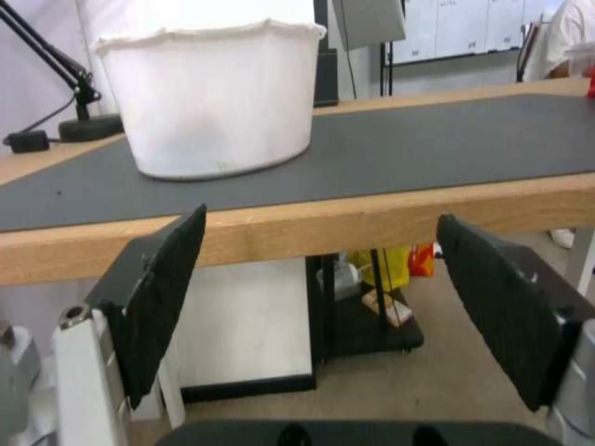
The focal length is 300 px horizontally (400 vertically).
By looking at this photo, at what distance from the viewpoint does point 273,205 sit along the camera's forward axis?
0.215 metres

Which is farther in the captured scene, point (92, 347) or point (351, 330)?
point (351, 330)

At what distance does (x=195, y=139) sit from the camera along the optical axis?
25.0 centimetres

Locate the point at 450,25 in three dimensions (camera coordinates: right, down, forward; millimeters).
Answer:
(1379, -1344, 2663)

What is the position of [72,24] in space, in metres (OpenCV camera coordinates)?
(-0.554, -0.370, 0.723)

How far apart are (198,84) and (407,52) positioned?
9.528 feet

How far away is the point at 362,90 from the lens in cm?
284.9

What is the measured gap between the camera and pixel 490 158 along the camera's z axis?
0.256m

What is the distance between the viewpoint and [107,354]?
75 millimetres

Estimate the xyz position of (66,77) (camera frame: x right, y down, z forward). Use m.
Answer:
(-0.487, -0.233, 0.619)

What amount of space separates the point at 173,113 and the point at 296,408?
987 mm

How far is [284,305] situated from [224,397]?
361 millimetres

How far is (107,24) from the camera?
0.751 metres

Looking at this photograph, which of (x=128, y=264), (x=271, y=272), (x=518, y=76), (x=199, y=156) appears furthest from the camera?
(x=518, y=76)

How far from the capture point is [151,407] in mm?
1056

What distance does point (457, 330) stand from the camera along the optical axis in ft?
4.203

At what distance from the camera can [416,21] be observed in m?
2.647

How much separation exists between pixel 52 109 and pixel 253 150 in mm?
775

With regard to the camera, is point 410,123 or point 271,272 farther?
point 271,272

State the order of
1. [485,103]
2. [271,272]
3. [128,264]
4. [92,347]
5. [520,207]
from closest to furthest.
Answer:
[92,347]
[128,264]
[520,207]
[485,103]
[271,272]

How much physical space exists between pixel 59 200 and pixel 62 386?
0.857 ft

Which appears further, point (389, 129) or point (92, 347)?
point (389, 129)

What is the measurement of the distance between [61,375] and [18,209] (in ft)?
0.883
